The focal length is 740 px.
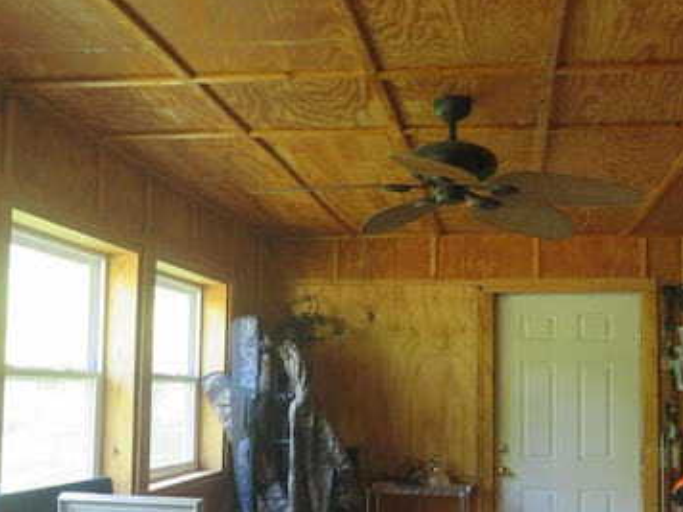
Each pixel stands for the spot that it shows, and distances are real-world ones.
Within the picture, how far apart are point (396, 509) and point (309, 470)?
34.7 inches

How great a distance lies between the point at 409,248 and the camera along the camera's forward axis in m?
5.02

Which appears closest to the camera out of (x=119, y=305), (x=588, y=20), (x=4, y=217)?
(x=588, y=20)

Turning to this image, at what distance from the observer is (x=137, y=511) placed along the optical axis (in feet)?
7.14

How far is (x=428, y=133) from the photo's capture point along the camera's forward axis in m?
3.03

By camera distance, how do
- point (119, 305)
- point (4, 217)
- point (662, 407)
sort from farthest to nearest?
point (662, 407)
point (119, 305)
point (4, 217)

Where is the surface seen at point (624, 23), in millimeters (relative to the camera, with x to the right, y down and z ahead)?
(799, -651, 2080)

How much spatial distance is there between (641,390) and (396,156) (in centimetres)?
308

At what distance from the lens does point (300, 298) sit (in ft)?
16.9

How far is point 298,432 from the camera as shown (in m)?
4.18

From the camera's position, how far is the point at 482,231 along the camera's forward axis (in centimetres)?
482

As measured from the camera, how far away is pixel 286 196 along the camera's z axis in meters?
4.14

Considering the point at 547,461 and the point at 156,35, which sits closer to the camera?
the point at 156,35

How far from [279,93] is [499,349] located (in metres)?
2.72

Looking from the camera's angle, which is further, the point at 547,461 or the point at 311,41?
the point at 547,461

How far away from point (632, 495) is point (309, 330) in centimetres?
232

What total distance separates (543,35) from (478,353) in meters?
2.95

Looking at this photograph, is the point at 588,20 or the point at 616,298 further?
the point at 616,298

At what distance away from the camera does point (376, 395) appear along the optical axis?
492 centimetres

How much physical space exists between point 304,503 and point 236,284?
1418 millimetres

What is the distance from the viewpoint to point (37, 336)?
124 inches

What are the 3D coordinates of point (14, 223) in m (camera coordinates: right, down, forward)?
(-1.24, -0.11, 2.99)

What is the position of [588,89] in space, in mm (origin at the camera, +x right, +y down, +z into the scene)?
(849, -571, 2526)
